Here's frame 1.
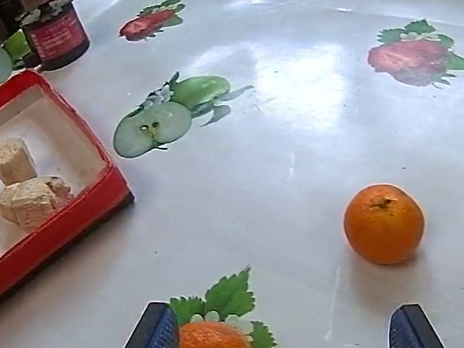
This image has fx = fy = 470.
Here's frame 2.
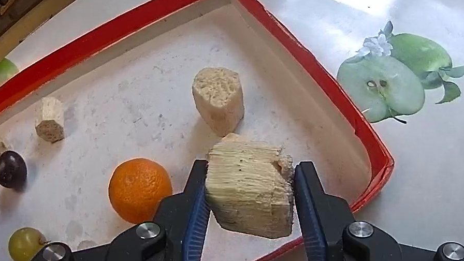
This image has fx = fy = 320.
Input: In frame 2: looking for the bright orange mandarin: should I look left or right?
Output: Left.
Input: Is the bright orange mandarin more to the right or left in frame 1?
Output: Right.
